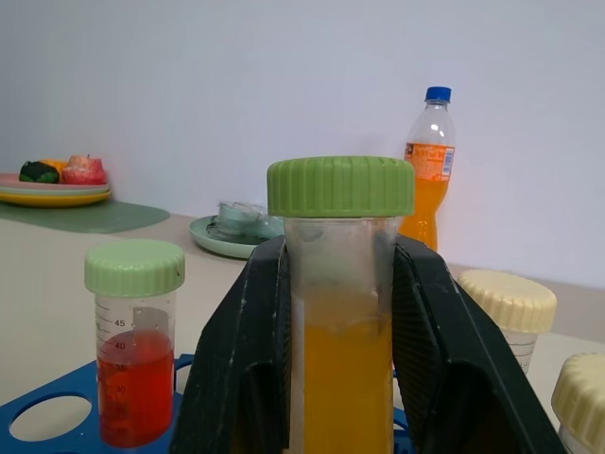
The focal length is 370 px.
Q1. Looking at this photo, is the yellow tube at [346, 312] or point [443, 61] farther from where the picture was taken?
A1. Point [443, 61].

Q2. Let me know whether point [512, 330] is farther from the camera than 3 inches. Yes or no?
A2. Yes.

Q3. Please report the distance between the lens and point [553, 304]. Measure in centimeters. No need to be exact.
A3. 13 centimeters.

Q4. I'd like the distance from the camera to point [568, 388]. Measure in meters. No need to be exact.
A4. 0.13 meters.

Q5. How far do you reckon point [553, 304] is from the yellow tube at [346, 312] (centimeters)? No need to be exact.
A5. 9 centimeters.

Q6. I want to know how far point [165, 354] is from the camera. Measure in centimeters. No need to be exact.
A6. 14 centimeters.

